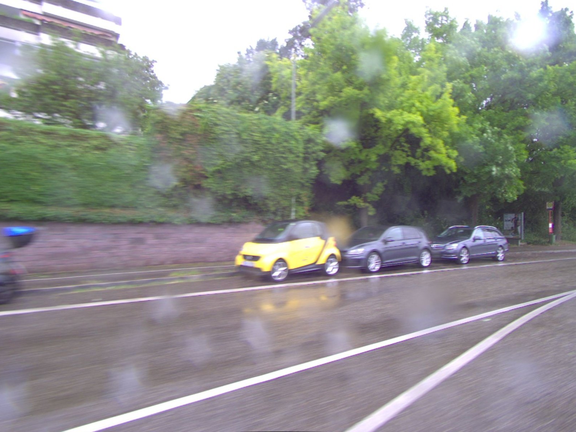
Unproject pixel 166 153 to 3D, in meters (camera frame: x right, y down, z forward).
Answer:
(-3.65, -1.79, 10.63)

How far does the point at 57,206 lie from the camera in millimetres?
9051

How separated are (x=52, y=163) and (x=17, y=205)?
1.24 meters

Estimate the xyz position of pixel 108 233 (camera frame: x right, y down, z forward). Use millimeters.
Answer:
(-5105, 477, 10019)

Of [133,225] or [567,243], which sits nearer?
[133,225]

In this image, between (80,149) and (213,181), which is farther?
(213,181)

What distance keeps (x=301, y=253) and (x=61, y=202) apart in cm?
641

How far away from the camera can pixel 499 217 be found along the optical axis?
93.4 feet

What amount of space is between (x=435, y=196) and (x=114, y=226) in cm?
1986

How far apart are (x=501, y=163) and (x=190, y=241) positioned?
1477 cm

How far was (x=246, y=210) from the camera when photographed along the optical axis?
12.9 metres

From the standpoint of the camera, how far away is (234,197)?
12341mm

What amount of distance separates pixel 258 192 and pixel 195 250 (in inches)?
117

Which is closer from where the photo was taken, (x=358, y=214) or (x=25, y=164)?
(x=25, y=164)

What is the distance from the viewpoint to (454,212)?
27.4 metres

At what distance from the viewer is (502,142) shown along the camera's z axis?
658 inches

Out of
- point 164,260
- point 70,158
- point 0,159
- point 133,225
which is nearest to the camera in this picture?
point 0,159

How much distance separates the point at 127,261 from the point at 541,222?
114 ft

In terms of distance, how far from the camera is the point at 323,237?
9.74 metres

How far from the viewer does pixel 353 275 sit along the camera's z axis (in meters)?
10.0

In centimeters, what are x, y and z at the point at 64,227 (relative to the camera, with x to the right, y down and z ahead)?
(-594, 29, 931)

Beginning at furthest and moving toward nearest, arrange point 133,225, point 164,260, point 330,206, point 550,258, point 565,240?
point 565,240, point 330,206, point 550,258, point 164,260, point 133,225

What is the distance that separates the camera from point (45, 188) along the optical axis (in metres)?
8.87
